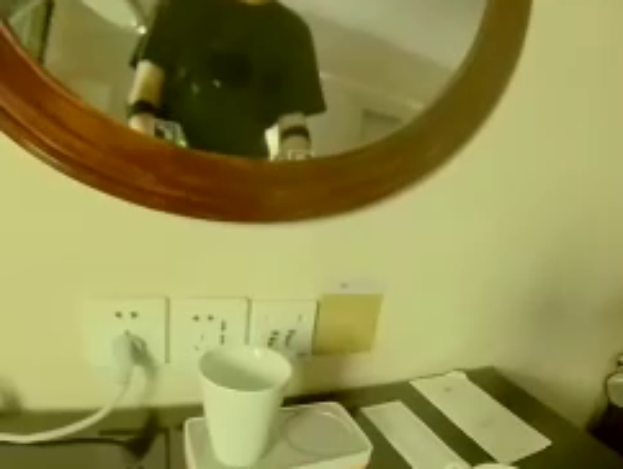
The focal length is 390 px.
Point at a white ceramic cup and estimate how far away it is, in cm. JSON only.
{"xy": [248, 377], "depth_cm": 36.9}
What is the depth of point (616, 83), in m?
0.694
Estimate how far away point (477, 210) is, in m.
0.611
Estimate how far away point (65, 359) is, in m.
0.383
